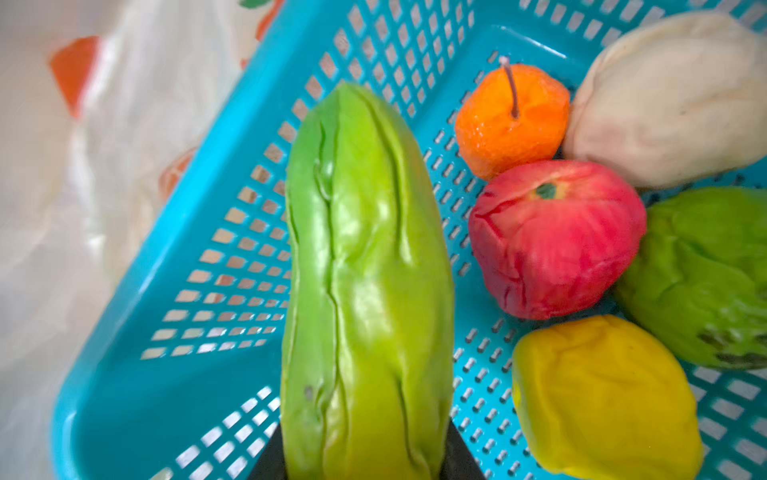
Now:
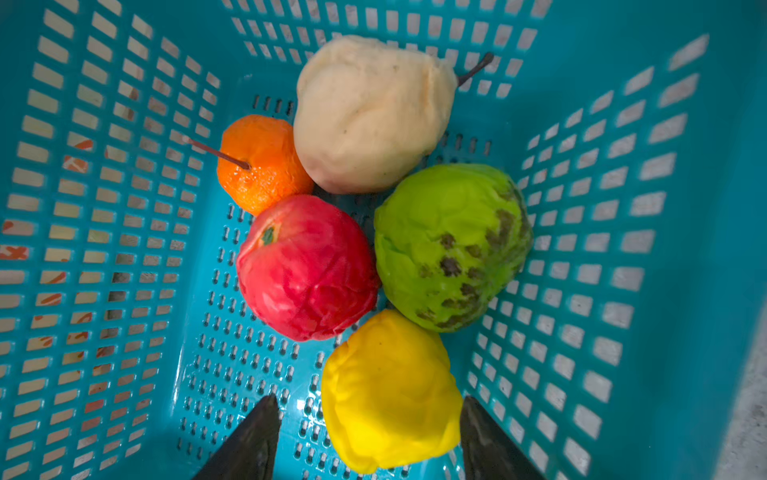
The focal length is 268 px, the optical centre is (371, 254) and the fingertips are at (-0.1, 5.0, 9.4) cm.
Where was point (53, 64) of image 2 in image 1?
out of view
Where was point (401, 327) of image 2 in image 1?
[650, 340]
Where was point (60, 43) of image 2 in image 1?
out of view
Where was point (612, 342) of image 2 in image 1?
out of view
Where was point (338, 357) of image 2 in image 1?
[554, 341]
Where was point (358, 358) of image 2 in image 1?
[592, 351]
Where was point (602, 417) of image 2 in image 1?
out of view
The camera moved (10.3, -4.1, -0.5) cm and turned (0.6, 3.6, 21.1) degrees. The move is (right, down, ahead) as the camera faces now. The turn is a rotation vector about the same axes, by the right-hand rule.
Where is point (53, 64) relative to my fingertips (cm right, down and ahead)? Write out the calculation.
In image 1: out of view, so can't triangulate
Estimated depth ≈ 11.7 cm
Right of the camera ≈ -13.8 cm
Down from the camera ≈ -7.8 cm
From the fingertips = (right, down, depth) − fingertips = (-13.8, -7.8, 11.7) − (-0.1, 5.0, 9.4) = (-13.7, -12.8, 2.3) cm
Would closing now pinch that exact spot? no
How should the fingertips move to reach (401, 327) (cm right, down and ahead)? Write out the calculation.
In image 1: (650, 340)
Lens distortion: small
Without the rotation = (650, 340) rotated by (-0.6, -3.6, -21.1) degrees = (629, 241)
Shift in x = 629 − 401 = 228 px
Pixels from centre = 629 − 371 = 258 px
Depth = (focal length × move right − pixels from centre × move ahead) ÷ shift = (268 × 10.3 − 258 × (-0.5)) ÷ 228 = (2760.4 − (-129)) ÷ 228 = 2889.4 ÷ 228 = 12.7 cm
Right of the camera ≈ 1.4 cm
Down from the camera ≈ 3.2 cm
From the fingertips = (right, down, depth) − fingertips = (1.4, 3.2, 12.7) − (-0.1, 5.0, 9.4) = (1.5, -1.8, 3.3) cm
Would closing now pinch that exact spot? no
